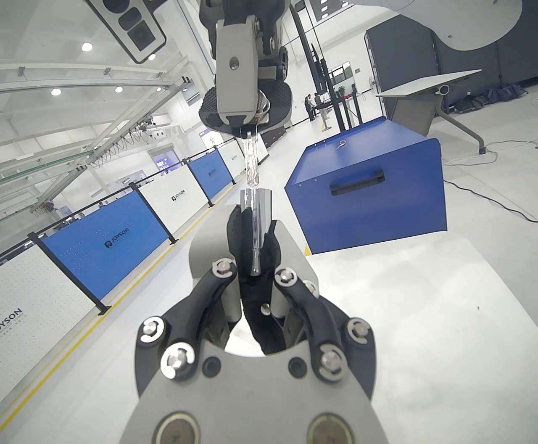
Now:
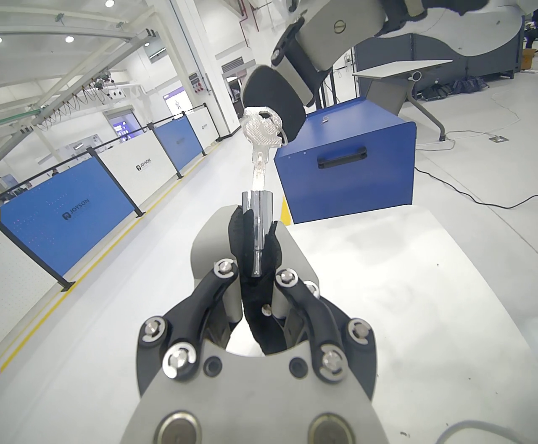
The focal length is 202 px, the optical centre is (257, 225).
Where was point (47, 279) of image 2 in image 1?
[86, 303]
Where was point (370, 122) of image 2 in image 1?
[388, 143]
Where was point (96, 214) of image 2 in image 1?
[134, 242]
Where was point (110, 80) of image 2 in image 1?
[152, 123]
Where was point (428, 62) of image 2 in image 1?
[455, 74]
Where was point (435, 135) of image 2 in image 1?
[474, 148]
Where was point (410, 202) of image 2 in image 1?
[444, 228]
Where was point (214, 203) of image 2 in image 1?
hidden
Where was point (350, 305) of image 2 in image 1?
hidden
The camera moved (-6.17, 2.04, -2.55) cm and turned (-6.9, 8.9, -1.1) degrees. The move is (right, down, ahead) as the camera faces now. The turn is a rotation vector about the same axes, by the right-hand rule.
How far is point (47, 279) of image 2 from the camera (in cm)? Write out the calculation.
Match in image 1: (86, 303)
Lens distortion: too large to triangulate
Estimated depth ≈ 207.3 cm
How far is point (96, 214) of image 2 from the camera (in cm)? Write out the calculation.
Match in image 1: (134, 242)
Lens distortion: too large to triangulate
Estimated depth ≈ 265.1 cm
